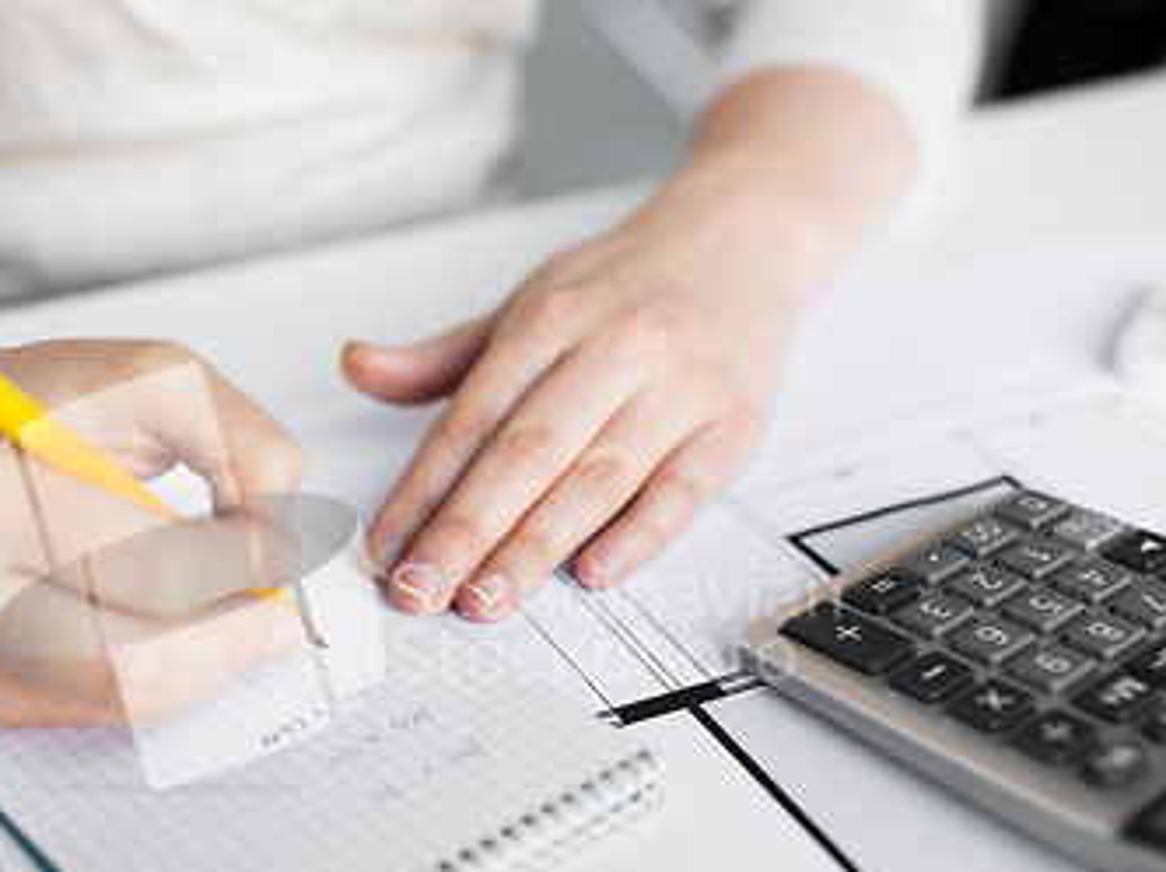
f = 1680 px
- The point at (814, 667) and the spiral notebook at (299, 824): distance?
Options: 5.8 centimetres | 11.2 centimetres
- 11.2 centimetres
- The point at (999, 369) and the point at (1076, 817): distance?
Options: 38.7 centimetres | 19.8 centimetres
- 19.8 centimetres
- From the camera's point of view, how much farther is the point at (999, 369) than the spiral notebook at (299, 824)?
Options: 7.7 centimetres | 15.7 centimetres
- 15.7 centimetres
